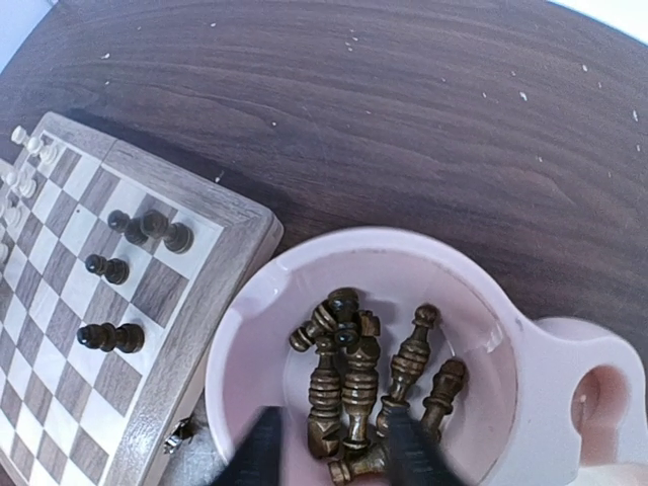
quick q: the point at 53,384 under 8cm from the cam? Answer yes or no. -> no
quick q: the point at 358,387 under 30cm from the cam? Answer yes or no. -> yes
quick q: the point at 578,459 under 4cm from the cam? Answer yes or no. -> no
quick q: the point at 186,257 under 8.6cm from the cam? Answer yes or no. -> no
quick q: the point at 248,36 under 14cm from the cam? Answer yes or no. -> no
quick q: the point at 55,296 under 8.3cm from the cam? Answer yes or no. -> no
